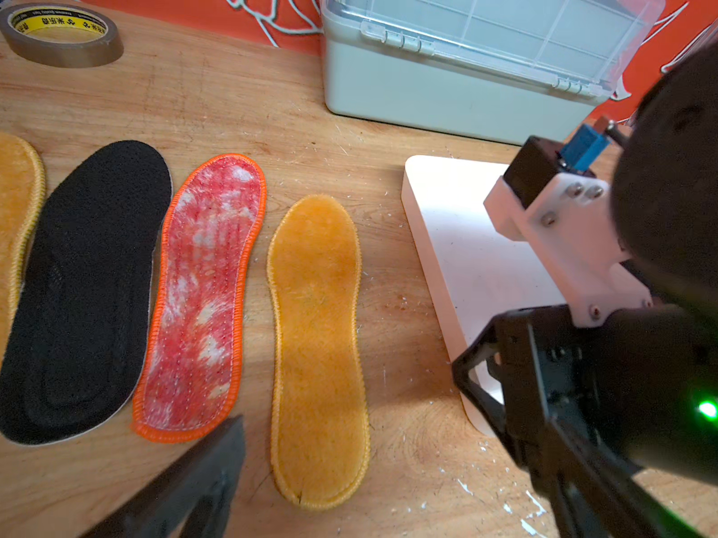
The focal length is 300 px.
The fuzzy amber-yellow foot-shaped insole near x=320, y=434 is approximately 5.9 centimeters in width.
